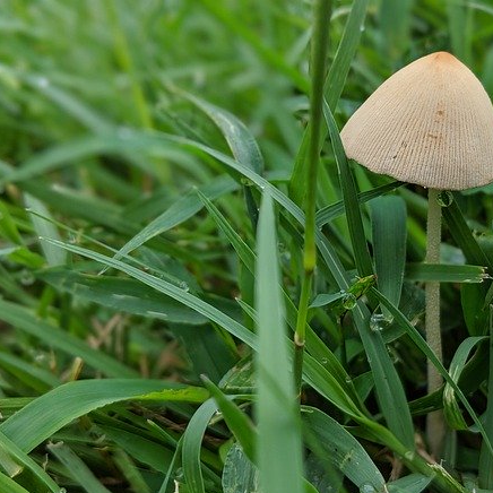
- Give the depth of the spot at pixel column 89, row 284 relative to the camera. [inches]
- Roughly 9 inches from the viewpoint.
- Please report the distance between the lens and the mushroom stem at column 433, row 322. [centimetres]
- About 21 centimetres from the camera.
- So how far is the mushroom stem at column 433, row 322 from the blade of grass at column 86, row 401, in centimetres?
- Roughly 7 centimetres.
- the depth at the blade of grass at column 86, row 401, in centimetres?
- It's roughly 21 centimetres from the lens.
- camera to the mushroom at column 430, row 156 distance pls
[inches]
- Around 8 inches.
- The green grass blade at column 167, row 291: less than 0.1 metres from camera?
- no
